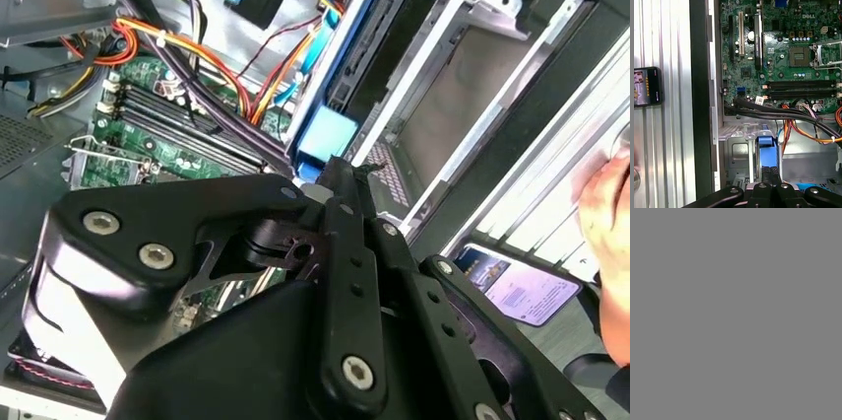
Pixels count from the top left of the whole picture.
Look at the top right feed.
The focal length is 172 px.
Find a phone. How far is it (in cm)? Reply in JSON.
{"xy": [640, 86], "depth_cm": 35.1}
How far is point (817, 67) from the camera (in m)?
0.353
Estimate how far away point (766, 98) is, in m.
0.337
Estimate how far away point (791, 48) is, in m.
0.351
